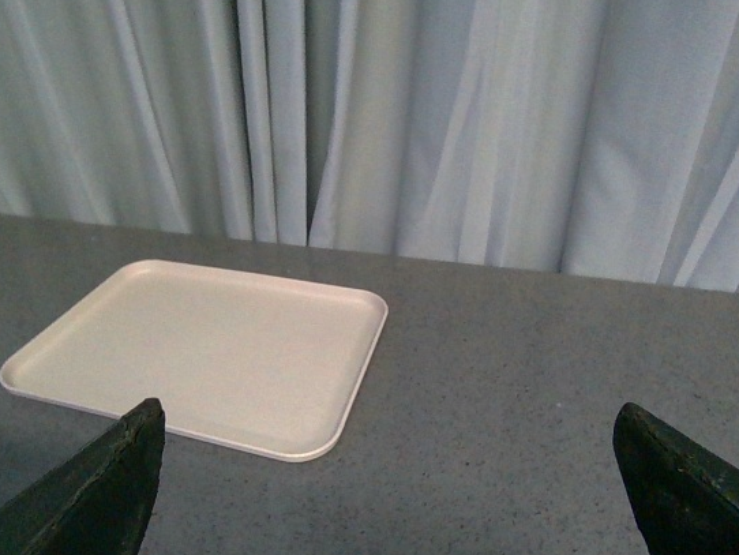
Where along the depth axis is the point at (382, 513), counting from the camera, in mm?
352 mm
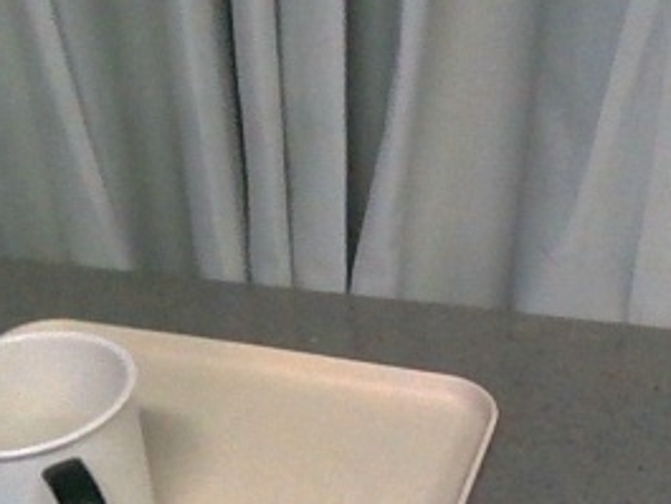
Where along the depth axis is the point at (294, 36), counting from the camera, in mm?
611 mm
